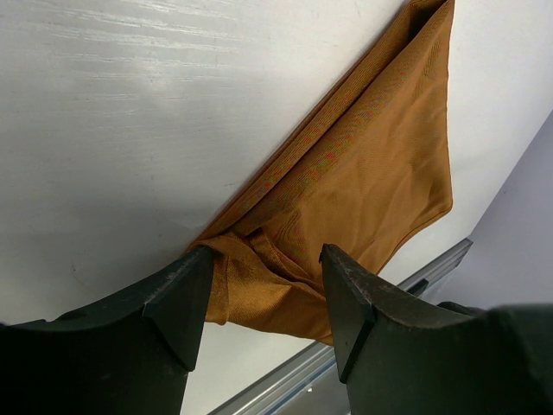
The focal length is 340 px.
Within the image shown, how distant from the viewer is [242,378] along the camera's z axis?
27.4 centimetres

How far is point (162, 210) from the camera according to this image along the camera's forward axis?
0.125 meters

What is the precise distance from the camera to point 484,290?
0.703 m

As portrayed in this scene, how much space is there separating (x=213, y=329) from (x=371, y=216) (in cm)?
13.6

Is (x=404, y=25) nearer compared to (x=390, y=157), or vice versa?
(x=404, y=25)

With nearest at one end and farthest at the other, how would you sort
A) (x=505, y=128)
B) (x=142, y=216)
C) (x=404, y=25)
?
(x=142, y=216), (x=404, y=25), (x=505, y=128)

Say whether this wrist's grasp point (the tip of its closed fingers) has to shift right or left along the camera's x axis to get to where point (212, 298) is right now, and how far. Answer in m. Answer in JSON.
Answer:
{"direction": "left", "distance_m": 0.027}

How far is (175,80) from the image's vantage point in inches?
3.97

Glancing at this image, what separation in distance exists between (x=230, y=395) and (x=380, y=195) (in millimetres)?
203

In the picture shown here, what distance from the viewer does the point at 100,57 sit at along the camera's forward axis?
0.084m

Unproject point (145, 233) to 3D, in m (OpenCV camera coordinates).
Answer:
(-0.050, 0.008, 0.126)

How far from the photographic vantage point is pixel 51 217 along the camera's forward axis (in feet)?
0.324

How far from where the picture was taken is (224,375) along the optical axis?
0.247m

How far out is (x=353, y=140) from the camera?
0.171 metres

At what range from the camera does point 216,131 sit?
0.399ft

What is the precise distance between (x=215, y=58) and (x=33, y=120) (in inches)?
2.10

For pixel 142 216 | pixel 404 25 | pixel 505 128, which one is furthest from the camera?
pixel 505 128

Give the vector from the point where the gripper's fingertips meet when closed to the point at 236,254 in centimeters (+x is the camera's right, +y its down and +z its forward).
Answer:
(-1.4, 0.4, 1.0)

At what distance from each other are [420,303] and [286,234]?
0.107m

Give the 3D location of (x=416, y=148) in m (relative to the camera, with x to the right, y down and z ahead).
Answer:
(0.098, -0.045, 0.238)

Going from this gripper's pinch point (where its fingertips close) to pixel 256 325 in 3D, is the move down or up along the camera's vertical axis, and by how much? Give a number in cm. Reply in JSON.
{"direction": "down", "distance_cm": 5.3}

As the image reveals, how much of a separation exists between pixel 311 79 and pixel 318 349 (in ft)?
1.004

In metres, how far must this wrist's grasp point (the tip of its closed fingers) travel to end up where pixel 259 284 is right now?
0.042

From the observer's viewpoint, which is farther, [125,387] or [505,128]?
[505,128]

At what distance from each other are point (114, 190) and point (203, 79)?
0.149 feet

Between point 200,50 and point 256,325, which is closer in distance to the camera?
point 200,50

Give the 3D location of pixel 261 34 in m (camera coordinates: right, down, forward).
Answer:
(-0.006, -0.059, 0.111)
